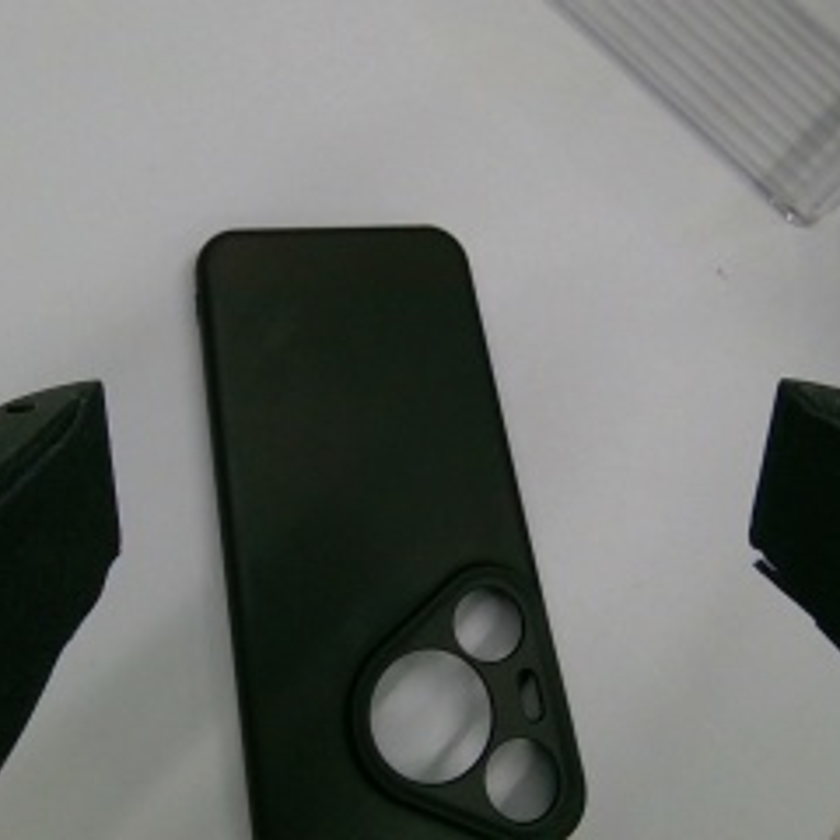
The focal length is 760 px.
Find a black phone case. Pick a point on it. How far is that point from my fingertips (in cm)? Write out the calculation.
Where the fingertips would meet: at (456, 433), depth ≈ 11.2 cm
Black phone case: at (369, 505), depth ≈ 19.2 cm
Ahead = object depth - fingertip depth = 19.2 - 11.2 = 8.0 cm
Right of the fingertips ≈ -1.5 cm
Down from the fingertips ≈ 2.0 cm
Total distance = sqrt(ahead^2 + right^2 + down^2) = sqrt(8.0^2 + (-1.5)^2 + 2.0^2) = 8.4 cm
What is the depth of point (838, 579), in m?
0.075
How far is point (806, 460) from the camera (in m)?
0.080
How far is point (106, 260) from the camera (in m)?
0.208
